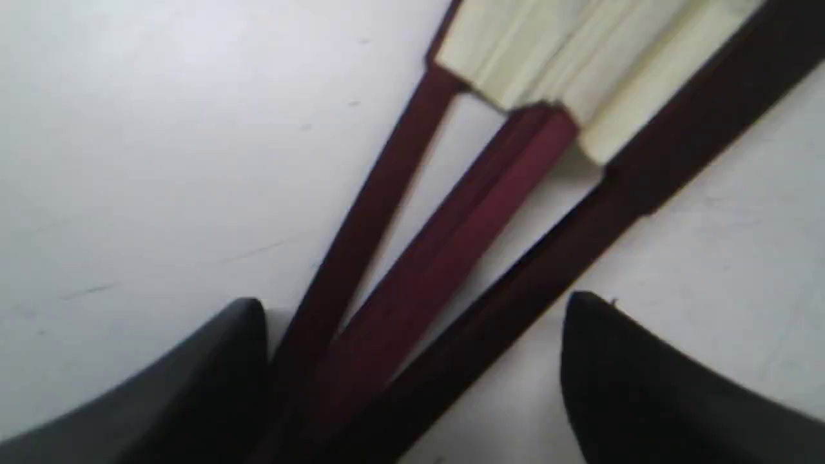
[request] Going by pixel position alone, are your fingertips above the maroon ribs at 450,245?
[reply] No.
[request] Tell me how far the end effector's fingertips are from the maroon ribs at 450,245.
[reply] Around 2.3 centimeters.
